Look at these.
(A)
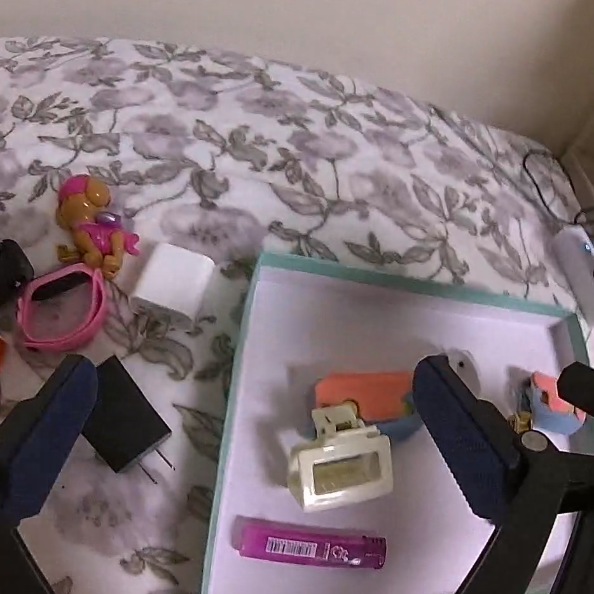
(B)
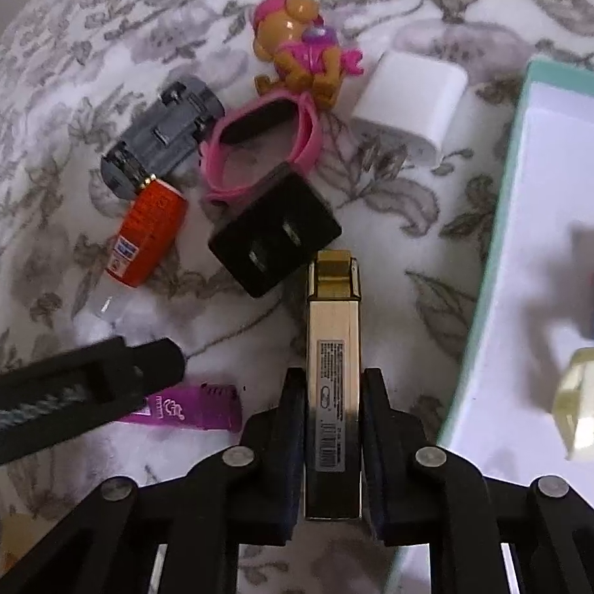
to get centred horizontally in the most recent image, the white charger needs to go left.
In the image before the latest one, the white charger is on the left.
